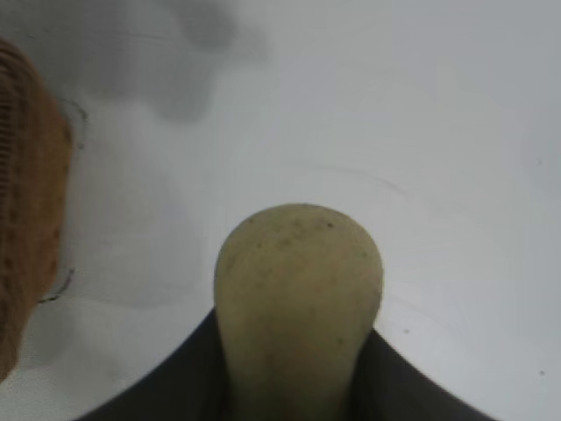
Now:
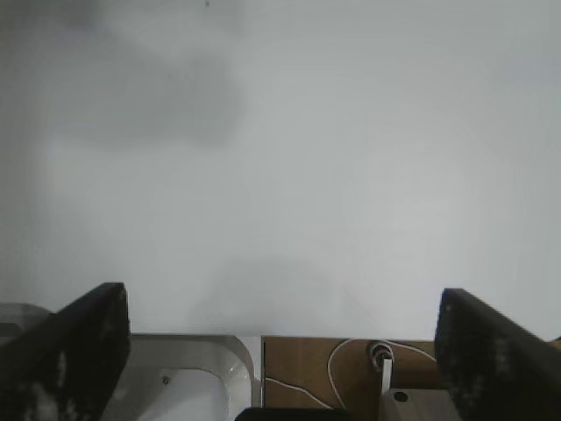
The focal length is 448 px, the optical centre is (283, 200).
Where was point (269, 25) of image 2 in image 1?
out of view
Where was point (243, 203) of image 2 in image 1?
out of view
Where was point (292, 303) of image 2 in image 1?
out of view
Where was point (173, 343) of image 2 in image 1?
out of view
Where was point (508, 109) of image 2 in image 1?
out of view
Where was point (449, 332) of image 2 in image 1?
on the gripper
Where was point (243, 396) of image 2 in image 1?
out of view
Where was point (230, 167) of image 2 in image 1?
out of view
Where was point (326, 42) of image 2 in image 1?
out of view
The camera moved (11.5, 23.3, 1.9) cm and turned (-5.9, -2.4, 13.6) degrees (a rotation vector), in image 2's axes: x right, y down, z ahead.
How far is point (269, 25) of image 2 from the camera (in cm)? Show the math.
Match in image 1: out of view, so can't triangulate
Estimated depth: about 31.0 cm
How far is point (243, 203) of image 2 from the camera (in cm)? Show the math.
Match in image 1: out of view, so can't triangulate
Estimated depth: about 33.2 cm
